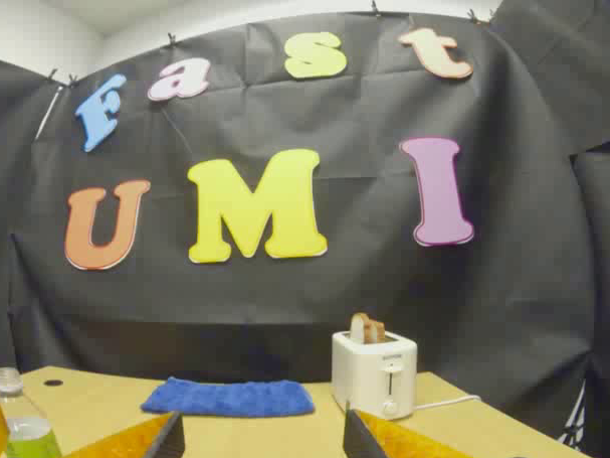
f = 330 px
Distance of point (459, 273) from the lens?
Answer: 70.6 centimetres
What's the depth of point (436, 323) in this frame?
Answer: 70.5 centimetres
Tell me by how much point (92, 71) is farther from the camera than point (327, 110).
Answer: 23.8 centimetres
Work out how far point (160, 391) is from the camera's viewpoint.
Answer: 57.3 centimetres
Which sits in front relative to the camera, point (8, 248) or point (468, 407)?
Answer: point (468, 407)
